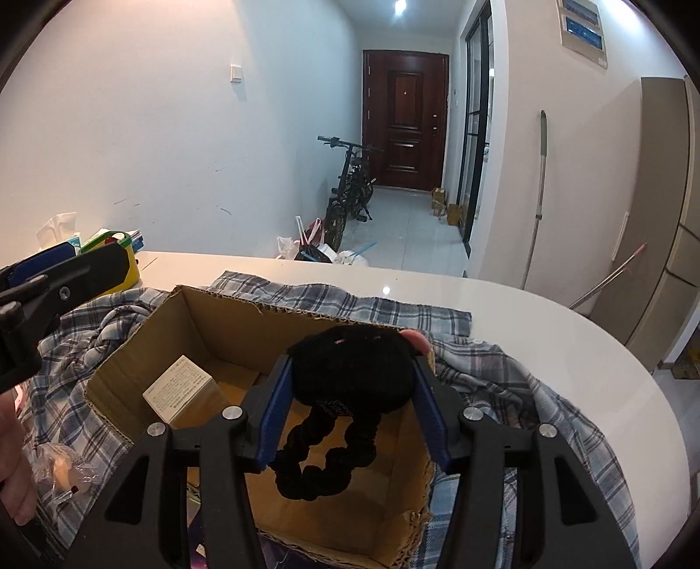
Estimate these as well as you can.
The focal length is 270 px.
Question: Estimate, in the real 3D scene, the distance from the spot at pixel x=222, y=239 to the cardboard box near x=219, y=320. [inches]
Answer: I'd say 42.5 in.

Question: Estimate, in the real 3D scene, the distance from the spot at pixel x=285, y=93 to the black plush toy near x=352, y=372. [inches]
Answer: I'd say 71.3 in.

Question: Estimate, in the real 3D scene, the distance from the spot at pixel x=183, y=116 to the spot at pixel x=467, y=121. [inches]
Answer: I'd say 99.0 in.

Question: Estimate, in the real 3D scene, the distance from the spot at pixel x=245, y=176 to the spot at pixel x=168, y=267. [inches]
Answer: I'd say 37.5 in.

Question: what depth is the black plush toy near x=352, y=372 at
[inches]
Answer: 3.7 in.

